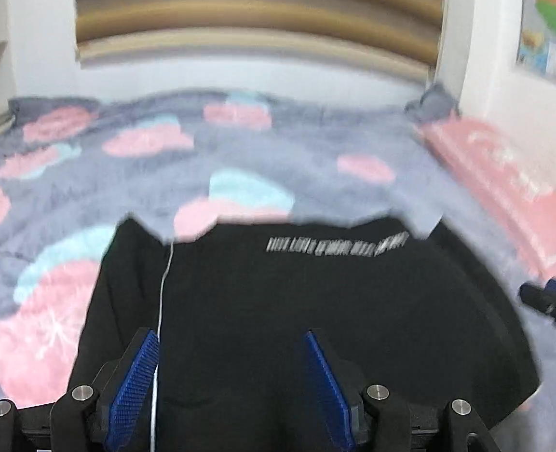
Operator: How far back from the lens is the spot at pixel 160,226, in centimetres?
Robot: roughly 44.5 centimetres
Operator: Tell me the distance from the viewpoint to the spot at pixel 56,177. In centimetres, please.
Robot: roughly 52.1 centimetres
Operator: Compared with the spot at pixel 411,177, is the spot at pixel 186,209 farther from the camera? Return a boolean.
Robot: false
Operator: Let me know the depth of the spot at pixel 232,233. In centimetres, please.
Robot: roughly 31.7 centimetres
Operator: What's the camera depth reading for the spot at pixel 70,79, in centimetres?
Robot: roughly 82.0 centimetres
